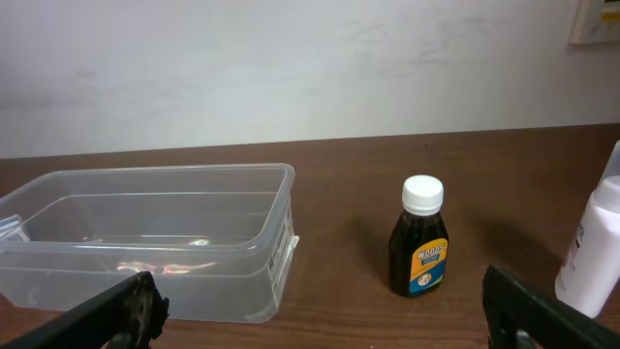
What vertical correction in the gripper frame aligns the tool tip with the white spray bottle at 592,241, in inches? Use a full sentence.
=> For the arm to point straight at the white spray bottle at 592,241, its up/down shift in the end effector's frame is 2.6 inches down.
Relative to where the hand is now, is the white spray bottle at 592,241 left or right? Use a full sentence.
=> To bring the tool in line with the white spray bottle at 592,241, nudge it right.
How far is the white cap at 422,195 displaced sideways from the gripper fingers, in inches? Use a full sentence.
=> The side offset from the fingertips to the white cap at 422,195 works out to 3.4 inches right.
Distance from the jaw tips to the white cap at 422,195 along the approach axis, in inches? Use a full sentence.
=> Depth-wise, along the approach, the white cap at 422,195 lies in front of the fingers by 5.5 inches.
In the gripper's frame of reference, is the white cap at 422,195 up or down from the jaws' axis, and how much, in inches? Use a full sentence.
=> The gripper's vertical error to the white cap at 422,195, expressed in its own frame, is 1.7 inches down.
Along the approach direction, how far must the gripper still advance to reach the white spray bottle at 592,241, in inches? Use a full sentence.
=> For the fingertips to be even with the white spray bottle at 592,241, the arm must advance 4.4 inches.
